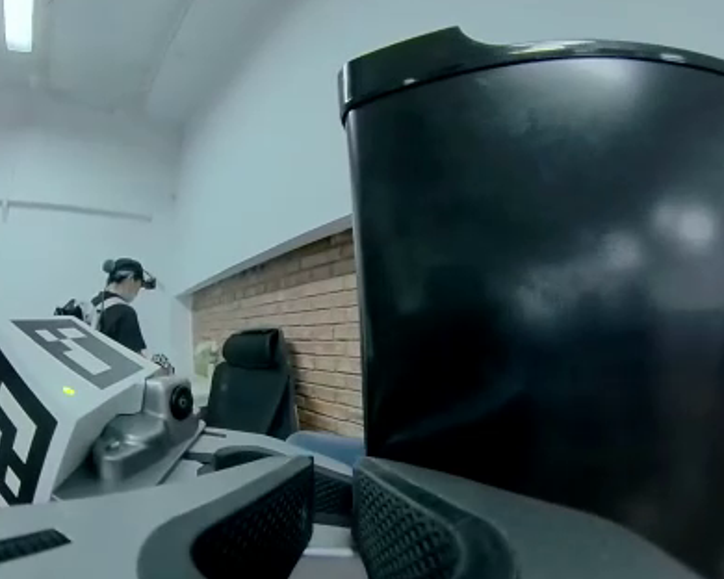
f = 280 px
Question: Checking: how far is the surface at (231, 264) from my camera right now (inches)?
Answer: 53.6 in

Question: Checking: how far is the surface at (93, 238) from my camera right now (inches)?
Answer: 71.3 in

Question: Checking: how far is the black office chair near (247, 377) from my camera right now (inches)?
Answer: 42.6 in

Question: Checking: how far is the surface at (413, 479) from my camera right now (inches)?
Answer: 3.0 in

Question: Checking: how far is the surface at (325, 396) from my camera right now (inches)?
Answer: 40.8 in

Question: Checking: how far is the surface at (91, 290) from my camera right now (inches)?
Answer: 69.1 in

